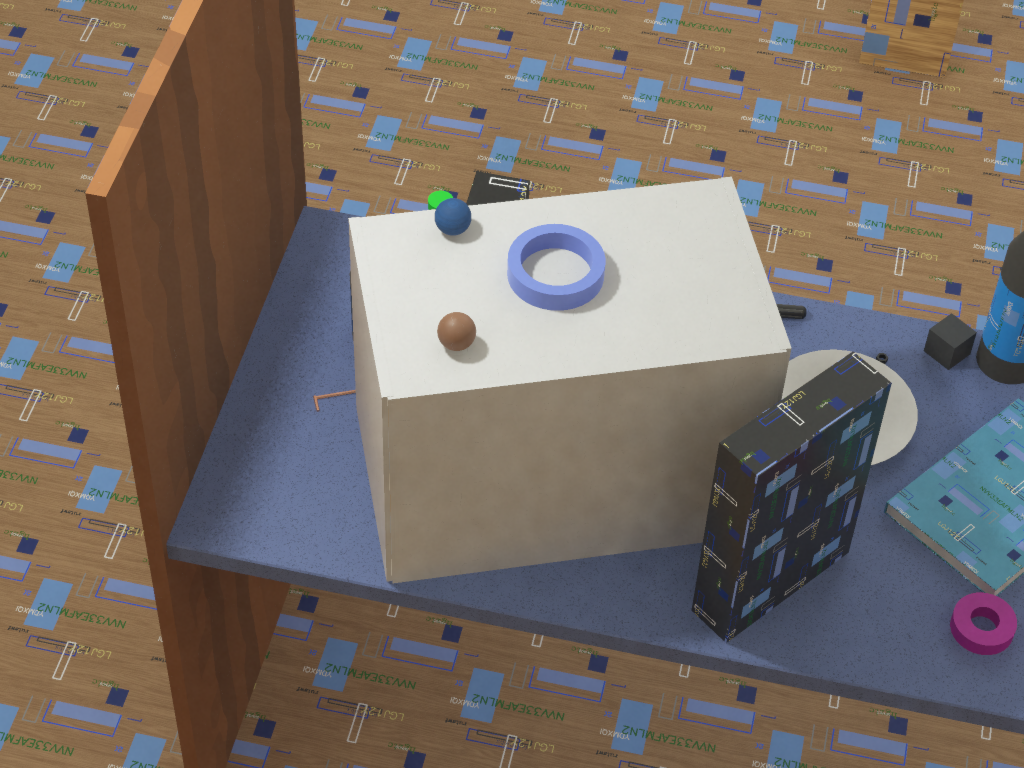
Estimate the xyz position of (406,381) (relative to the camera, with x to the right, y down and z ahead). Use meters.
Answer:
(-0.106, -0.003, 2.167)

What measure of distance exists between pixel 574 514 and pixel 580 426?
0.504ft

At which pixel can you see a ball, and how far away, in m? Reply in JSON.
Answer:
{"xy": [456, 331], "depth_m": 2.166}

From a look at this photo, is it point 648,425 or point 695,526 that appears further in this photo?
point 695,526

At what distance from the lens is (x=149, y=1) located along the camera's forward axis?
396.4 centimetres

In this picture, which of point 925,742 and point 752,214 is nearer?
point 925,742

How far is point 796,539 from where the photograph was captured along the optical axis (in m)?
2.306

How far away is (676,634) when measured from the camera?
2364 mm

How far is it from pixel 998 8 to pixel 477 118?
1.025 metres

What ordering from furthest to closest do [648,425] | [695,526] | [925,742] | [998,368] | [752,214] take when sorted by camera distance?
[752,214] → [925,742] → [998,368] → [695,526] → [648,425]

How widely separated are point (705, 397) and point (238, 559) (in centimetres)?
56.7

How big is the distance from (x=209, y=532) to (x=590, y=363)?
0.523 metres

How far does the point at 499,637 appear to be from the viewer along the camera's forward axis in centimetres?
308.9

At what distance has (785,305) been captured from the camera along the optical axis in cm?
266.1

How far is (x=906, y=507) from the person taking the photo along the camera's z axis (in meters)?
2.460

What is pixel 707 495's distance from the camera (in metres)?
2.376

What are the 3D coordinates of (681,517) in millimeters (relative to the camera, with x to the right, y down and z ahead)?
(189, 149, 2400)

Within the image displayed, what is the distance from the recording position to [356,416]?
2549 mm
